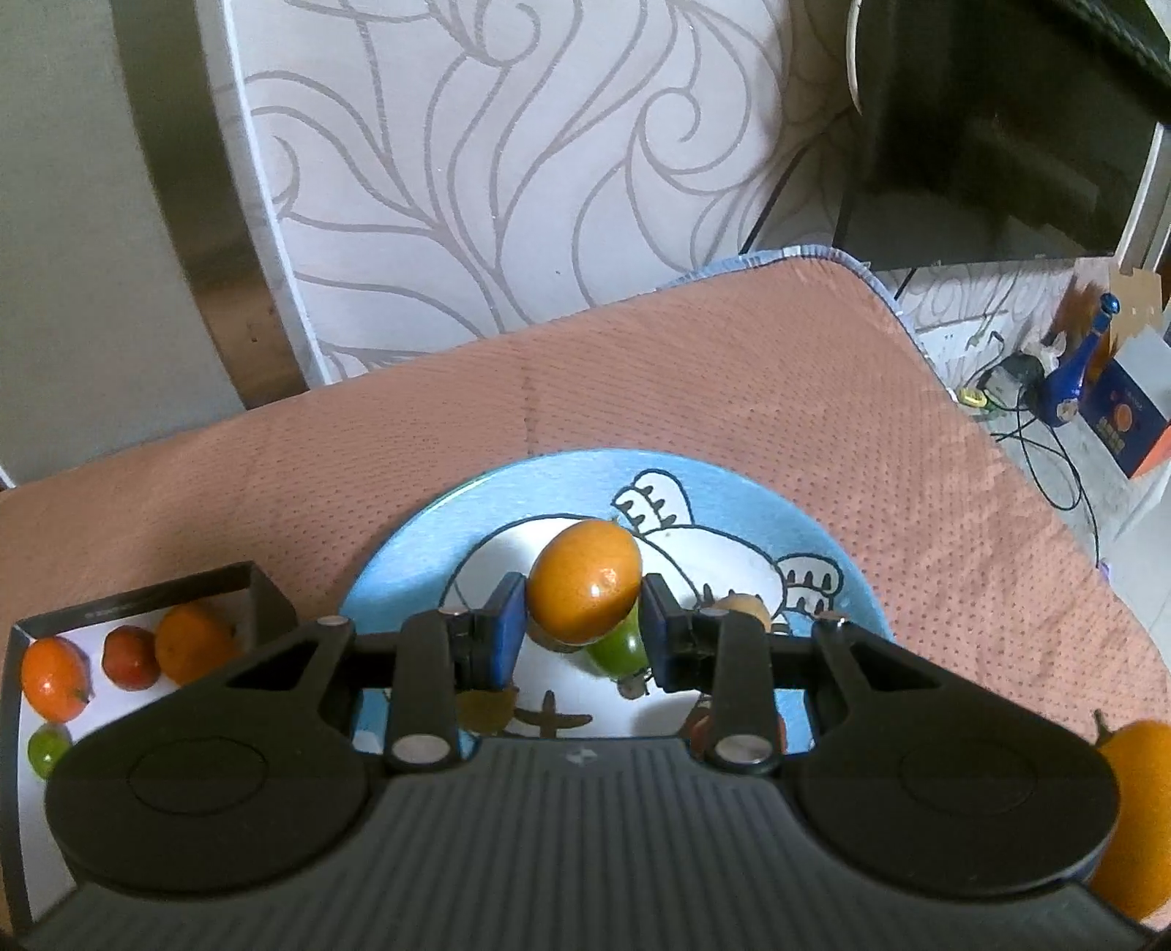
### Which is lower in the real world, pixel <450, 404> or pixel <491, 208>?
Pixel <450, 404>

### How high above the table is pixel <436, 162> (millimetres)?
Around 97 millimeters

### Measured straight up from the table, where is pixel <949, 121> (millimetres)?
Around 159 millimeters

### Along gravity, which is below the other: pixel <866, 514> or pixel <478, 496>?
Pixel <866, 514>

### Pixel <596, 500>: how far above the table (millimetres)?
Around 17 millimeters

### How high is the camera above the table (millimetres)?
Around 203 millimeters

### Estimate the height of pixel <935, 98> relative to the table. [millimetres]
Around 178 millimeters

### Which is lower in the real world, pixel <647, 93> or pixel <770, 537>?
Pixel <770, 537>

